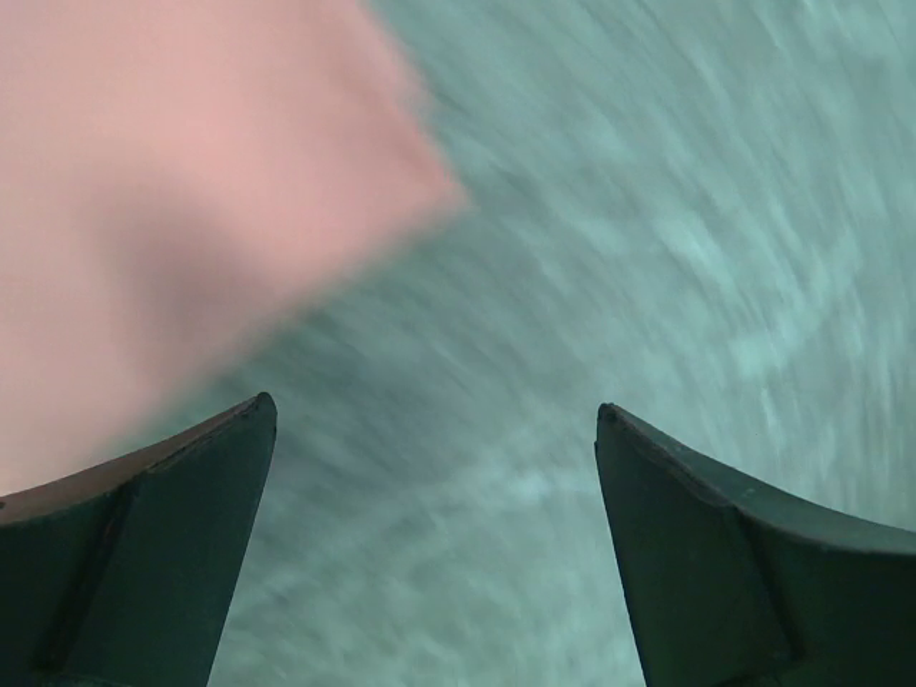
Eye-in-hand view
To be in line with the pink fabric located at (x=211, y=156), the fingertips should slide 3 inches left.
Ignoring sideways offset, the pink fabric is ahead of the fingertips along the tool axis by 4 inches.
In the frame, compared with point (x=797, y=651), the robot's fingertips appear higher.
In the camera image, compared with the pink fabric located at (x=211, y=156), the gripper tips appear lower.
